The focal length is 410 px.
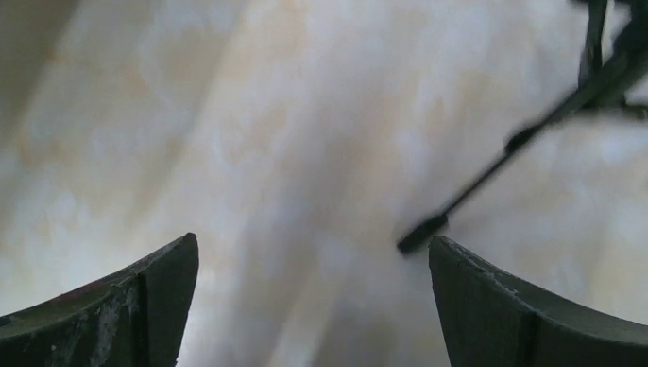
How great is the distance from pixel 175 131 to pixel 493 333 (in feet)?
0.573

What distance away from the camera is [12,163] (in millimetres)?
223

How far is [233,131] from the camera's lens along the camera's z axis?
20.3 centimetres

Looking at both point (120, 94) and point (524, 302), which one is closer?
point (524, 302)

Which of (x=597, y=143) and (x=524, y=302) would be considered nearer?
(x=524, y=302)

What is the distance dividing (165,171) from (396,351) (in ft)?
0.451

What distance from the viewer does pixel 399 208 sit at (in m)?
0.179

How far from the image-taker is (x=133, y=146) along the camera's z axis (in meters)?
0.212

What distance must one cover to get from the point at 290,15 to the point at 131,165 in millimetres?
113

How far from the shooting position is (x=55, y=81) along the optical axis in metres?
0.232

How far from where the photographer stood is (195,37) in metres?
0.222

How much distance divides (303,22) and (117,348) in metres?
0.175

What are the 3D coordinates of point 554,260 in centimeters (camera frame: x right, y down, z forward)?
(9.3, 3.1, 16.3)

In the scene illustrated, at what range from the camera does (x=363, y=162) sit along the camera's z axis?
0.187 metres

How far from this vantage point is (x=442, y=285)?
0.133 meters

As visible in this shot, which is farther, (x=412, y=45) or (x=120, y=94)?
(x=120, y=94)

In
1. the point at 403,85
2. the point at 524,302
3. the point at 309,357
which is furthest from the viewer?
the point at 403,85

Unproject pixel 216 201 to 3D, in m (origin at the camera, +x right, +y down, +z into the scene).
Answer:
(-0.051, 0.009, 0.195)

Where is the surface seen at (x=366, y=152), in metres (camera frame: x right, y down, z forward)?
(0.020, -0.014, 0.188)

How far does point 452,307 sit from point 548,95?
11.3 cm

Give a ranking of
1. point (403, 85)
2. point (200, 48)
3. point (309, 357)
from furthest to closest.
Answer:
point (200, 48) > point (403, 85) > point (309, 357)

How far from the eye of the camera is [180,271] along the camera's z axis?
0.421ft

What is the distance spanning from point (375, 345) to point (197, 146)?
0.126 meters
